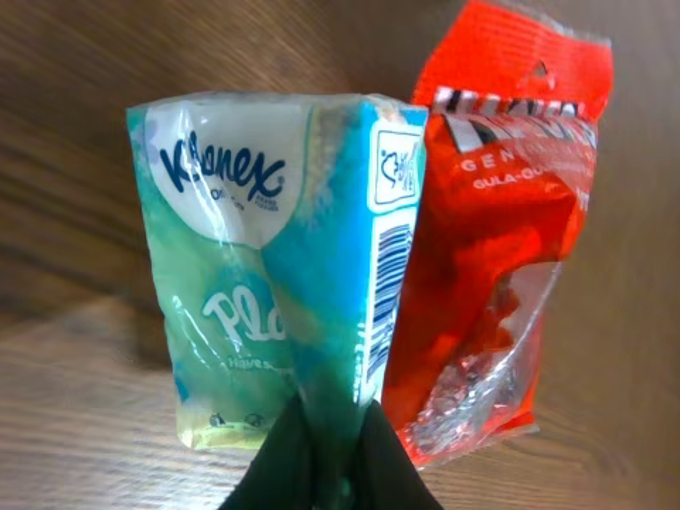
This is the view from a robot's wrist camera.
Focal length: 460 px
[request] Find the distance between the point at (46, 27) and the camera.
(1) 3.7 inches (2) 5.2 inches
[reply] 1
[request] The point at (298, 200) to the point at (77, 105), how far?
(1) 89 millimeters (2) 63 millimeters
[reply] 2
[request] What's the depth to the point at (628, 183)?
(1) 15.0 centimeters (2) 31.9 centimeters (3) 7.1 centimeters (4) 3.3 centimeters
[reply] 2
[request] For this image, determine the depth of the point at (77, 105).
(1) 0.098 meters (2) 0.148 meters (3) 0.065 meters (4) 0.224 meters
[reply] 1
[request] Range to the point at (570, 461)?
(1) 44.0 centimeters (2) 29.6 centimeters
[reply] 2
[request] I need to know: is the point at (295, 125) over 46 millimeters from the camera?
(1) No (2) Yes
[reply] 2
